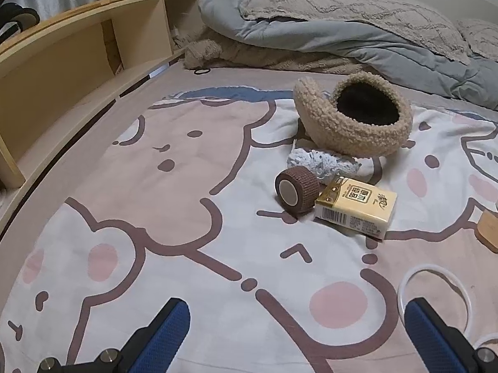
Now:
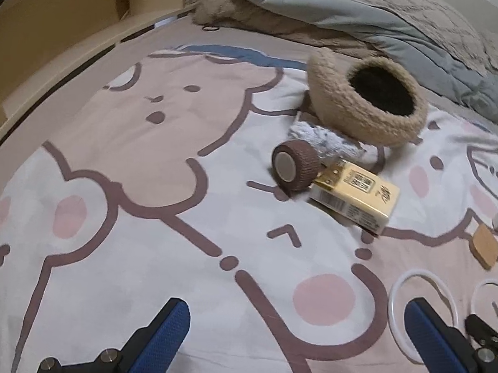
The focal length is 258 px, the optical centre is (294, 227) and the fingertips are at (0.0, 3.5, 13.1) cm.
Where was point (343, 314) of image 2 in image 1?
[358, 316]
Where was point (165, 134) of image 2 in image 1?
[177, 179]
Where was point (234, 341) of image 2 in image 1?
[262, 351]
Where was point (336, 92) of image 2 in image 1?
[322, 116]
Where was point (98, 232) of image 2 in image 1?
[129, 272]
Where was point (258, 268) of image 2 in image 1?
[276, 285]
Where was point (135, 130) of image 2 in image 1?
[149, 180]
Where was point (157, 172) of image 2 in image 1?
[175, 215]
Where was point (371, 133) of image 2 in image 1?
[361, 147]
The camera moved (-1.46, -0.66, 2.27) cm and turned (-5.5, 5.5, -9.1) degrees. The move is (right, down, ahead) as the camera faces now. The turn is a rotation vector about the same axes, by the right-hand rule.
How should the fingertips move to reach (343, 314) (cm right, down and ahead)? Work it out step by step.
Same point in image 1: (358, 316)
Lens distortion: small
Corrected for the turn = (358, 316) rotated by (5.5, -5.5, 9.1) degrees = (319, 295)
Disparity in x = 319 − 343 = -24 px
Pixels from centre = 319 − 294 = 25 px
Depth = (focal length × move right − pixels from centre × move ahead) ÷ disparity = (258 × (-1.46) − 25 × 2.27) ÷ (-24) = (-376.68 − 56.75) ÷ (-24) = -433.43 ÷ (-24) = 18.1 cm
Right of the camera ≈ 3.6 cm
Down from the camera ≈ 6.5 cm
From the fingertips = (right, down, depth) − fingertips = (3.6, 6.5, 18.1) − (0.0, 3.5, 13.1) = (3.6, 3.0, 5.0) cm
Would the fingertips close on that exact spot? no
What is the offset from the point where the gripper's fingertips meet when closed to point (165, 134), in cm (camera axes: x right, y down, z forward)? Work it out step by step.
Same point in image 1: (177, 179)
Lens distortion: too large to triangulate
Depth ≈ 24.8 cm
Right of the camera ≈ -14.4 cm
Down from the camera ≈ -10.5 cm
From the fingertips = (right, down, depth) − fingertips = (-14.4, -10.5, 24.8) − (0.0, 3.5, 13.1) = (-14.4, -14.0, 11.7) cm
Would the fingertips close on that exact spot? no
